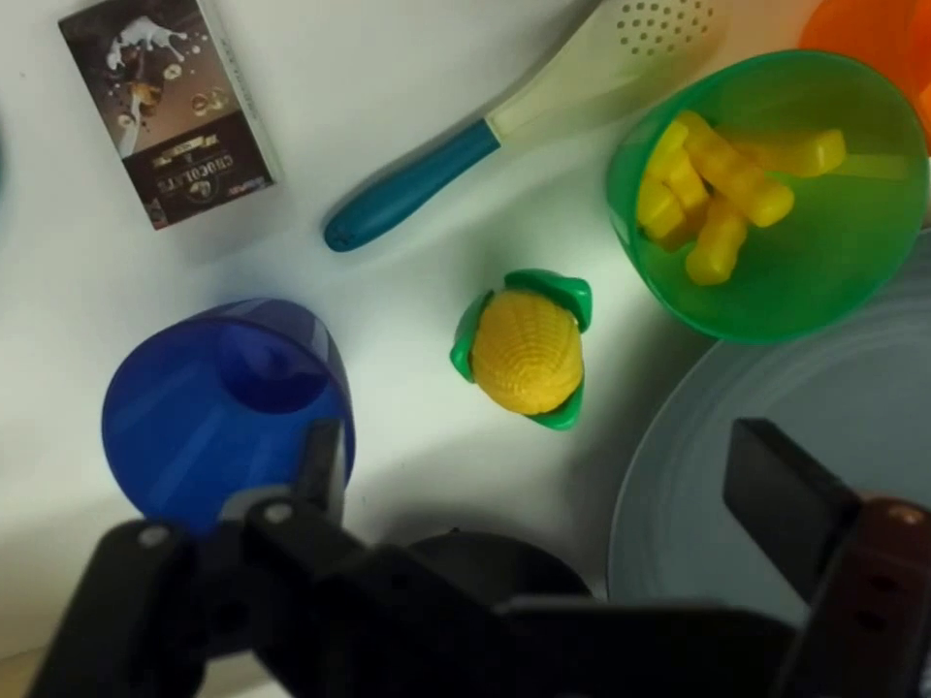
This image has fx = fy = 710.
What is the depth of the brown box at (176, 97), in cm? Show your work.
True size ≈ 4.9 cm
Endpoints: (106, 128), (235, 72)
Apparent size = √((235 − 106)² + (128 − 72)²) = 141 px
Distance from the camera = focal length × true size / apparent size = 710 × 4.9 / 141 = 24.7 cm
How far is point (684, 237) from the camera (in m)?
0.24
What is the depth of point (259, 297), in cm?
28.3
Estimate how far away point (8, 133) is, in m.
0.27
